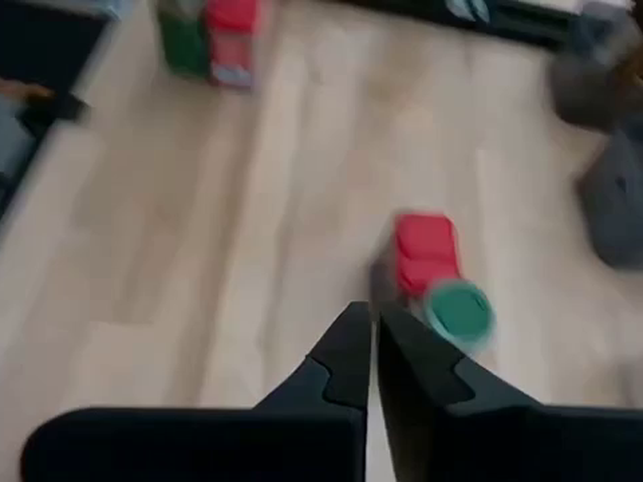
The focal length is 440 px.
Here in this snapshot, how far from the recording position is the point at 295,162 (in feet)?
1.422

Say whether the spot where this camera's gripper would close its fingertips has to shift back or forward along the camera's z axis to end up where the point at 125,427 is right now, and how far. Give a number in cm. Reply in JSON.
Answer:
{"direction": "back", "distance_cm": 7.3}

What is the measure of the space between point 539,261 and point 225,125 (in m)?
0.341

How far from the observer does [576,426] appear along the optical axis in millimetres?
35

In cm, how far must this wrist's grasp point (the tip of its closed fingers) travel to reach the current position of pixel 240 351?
24.7

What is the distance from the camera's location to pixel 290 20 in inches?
21.31

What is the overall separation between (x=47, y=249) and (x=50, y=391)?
114 mm

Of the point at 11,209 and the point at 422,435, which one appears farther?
the point at 11,209

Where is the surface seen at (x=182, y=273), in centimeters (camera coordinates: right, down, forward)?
(-11.4, 2.7, 35.9)

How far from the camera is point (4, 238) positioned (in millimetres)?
349

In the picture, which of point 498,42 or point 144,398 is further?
point 498,42

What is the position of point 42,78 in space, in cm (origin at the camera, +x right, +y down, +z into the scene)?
(-27.9, -16.3, 43.4)

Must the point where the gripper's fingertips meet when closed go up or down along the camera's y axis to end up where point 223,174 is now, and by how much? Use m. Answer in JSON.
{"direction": "up", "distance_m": 0.082}

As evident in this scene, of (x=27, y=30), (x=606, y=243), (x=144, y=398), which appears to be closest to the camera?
(x=144, y=398)

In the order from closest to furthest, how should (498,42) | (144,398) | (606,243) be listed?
1. (144,398)
2. (606,243)
3. (498,42)

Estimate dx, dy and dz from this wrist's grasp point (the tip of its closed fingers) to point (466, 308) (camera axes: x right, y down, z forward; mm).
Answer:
(77, 22, 155)

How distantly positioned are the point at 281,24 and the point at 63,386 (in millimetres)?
456

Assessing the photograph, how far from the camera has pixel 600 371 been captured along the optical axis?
1.225 feet

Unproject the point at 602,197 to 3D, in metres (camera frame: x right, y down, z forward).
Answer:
(0.280, -0.043, 0.425)

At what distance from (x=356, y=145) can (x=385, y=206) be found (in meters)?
0.079

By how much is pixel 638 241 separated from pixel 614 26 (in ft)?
0.879

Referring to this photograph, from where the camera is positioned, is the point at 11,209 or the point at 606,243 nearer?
the point at 11,209

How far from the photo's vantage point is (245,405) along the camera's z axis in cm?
31.7

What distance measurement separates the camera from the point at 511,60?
1.886 ft

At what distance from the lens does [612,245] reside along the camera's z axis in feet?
1.338

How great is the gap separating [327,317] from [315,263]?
0.168 ft

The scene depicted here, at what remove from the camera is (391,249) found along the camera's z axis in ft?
1.062
